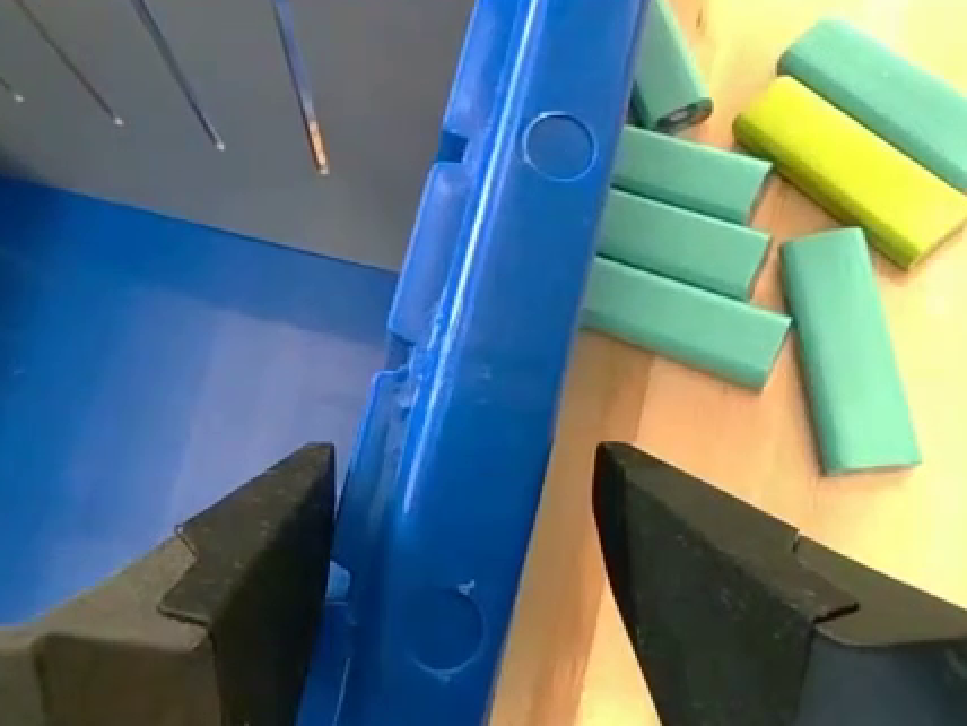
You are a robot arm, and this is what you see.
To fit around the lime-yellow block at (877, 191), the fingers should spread 26 millimeters.
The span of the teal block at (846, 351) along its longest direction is 74 millimeters.
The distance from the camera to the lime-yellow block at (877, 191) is 230 millimeters.
